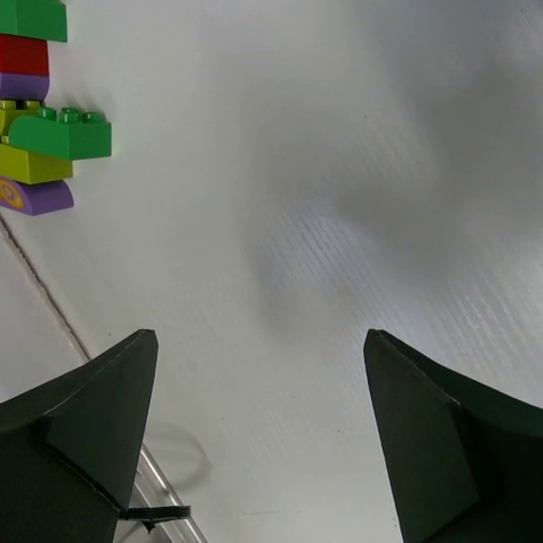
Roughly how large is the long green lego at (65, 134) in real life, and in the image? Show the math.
Physical size ≈ 5.5 cm
Edge pixels: (9, 134), (111, 134)
Size in the image = 111 - 9 = 102 px
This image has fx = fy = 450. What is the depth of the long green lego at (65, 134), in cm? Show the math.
Distance from the camera = focal length * physical size / size in the image = 450 * 5.5 / 102 = 24.3 cm
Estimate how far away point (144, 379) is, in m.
0.135
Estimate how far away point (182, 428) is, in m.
0.307
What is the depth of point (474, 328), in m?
0.201
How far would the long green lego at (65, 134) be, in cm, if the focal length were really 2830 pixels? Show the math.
Distance from the camera = focal length * physical size / size in the image = 2830 * 5.5 / 102 = 152.6 cm
